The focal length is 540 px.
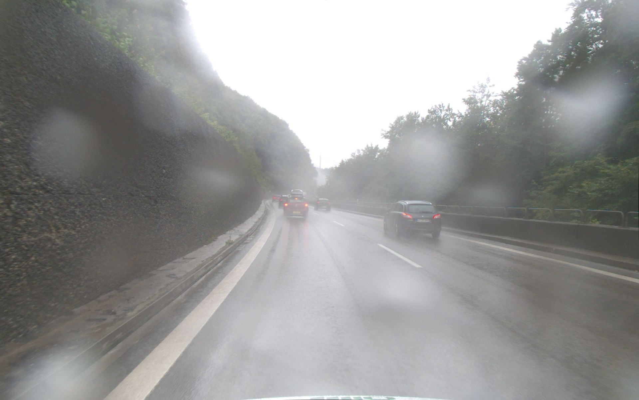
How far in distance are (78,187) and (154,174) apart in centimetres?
428

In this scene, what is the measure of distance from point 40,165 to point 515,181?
49637mm

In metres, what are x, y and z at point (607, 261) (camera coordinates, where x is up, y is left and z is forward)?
(-1.54, -7.03, 13.35)

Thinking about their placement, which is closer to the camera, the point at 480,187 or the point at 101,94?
the point at 101,94

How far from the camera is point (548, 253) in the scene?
15.8m

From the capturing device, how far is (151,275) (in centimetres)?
923

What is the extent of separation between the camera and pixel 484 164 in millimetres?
55499

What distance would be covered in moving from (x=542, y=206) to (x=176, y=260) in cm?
2593

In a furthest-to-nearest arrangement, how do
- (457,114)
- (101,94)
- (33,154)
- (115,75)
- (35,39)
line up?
(457,114) > (115,75) > (101,94) > (35,39) > (33,154)

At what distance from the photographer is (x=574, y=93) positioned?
39335 millimetres

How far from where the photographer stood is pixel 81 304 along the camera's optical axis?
633cm

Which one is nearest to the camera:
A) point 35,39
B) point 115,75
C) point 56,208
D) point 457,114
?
point 56,208

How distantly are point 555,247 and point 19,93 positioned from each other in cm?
1458

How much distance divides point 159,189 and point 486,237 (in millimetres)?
14271

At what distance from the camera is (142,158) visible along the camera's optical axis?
10905mm

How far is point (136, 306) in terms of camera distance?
6.87 metres

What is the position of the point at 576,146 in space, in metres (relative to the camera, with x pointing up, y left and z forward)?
(3.20, -16.74, 35.74)

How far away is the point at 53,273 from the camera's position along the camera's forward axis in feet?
19.8

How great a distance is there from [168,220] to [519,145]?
147ft

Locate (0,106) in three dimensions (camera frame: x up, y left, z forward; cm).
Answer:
(94, 354, 586)

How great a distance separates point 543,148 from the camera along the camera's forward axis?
47.6 m

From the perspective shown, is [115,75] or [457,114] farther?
[457,114]

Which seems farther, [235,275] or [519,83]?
[519,83]
